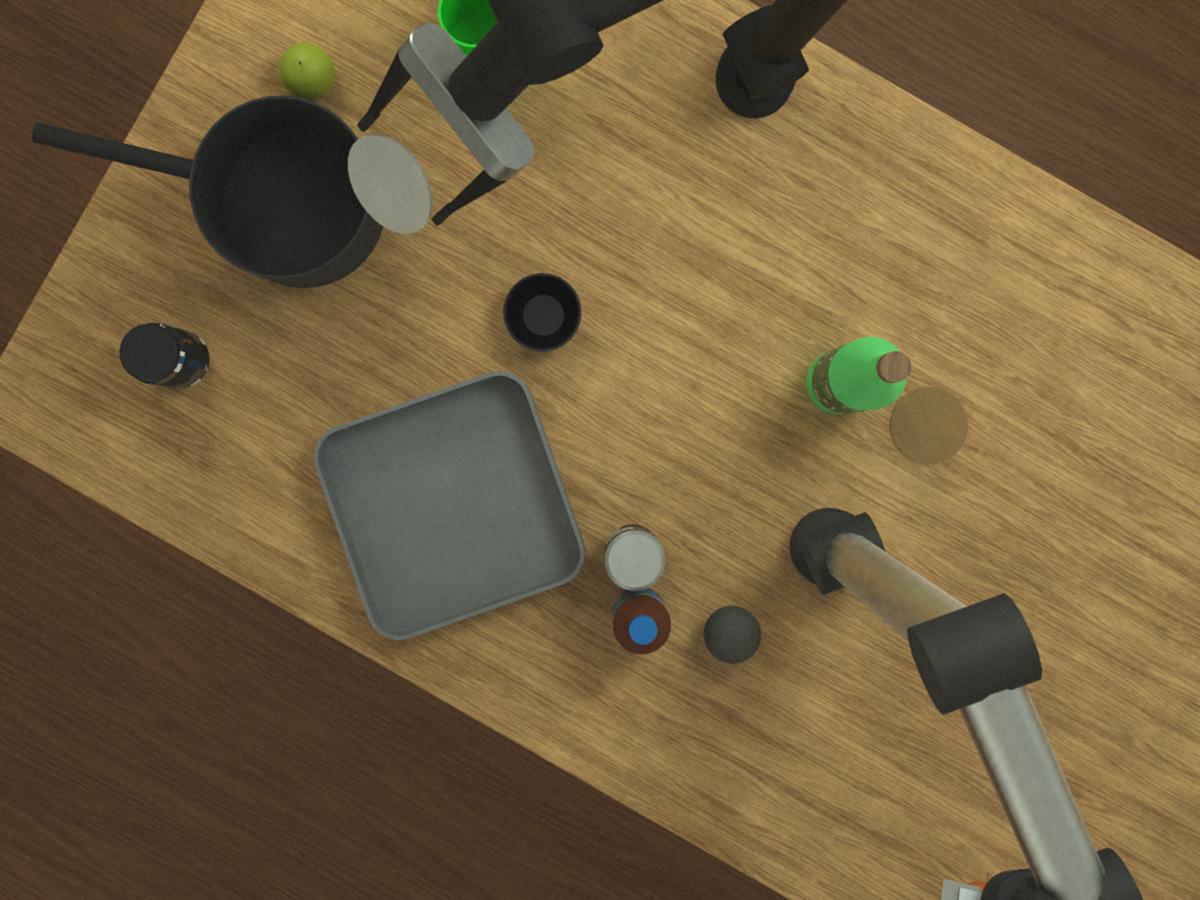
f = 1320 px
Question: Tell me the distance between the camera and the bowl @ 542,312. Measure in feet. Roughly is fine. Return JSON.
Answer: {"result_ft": 5}

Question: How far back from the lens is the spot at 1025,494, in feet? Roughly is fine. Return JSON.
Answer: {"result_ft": 5}

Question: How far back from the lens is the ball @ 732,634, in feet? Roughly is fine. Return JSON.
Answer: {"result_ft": 5}

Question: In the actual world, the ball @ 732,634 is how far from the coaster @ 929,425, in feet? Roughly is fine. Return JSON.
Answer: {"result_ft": 1}

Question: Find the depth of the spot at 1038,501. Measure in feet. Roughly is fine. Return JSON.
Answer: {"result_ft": 5}

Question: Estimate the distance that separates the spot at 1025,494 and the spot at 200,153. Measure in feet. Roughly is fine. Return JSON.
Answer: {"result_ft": 3}

